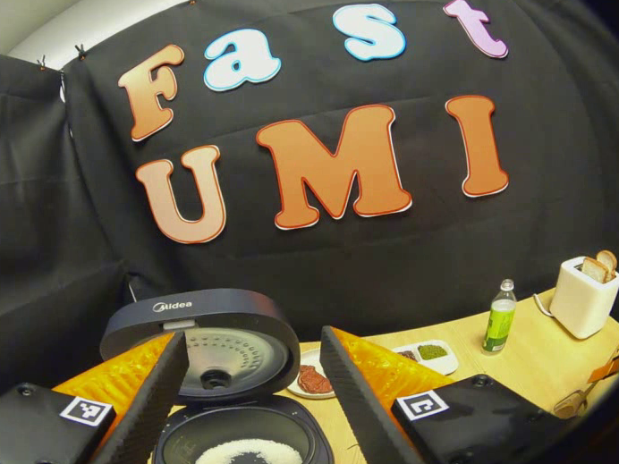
> Which is farther from the spot the photo was taken from, point (261, 322) or point (78, 160)?
A. point (261, 322)
B. point (78, 160)
B
> Figure out whether point (108, 402) or point (131, 207) is nearer the camera.
A. point (108, 402)
B. point (131, 207)
A
> does point (281, 100) exceed 40 cm in distance from the camera
A. Yes
B. No
A
> What's the distance from my viewpoint to point (212, 77)?
A. 49.8 cm
B. 70.1 cm
B
> Tell me the distance from the viewpoint to point (268, 413).
A. 47.8 cm
B. 14.3 cm
C. 21.4 cm
D. 32.0 cm
D
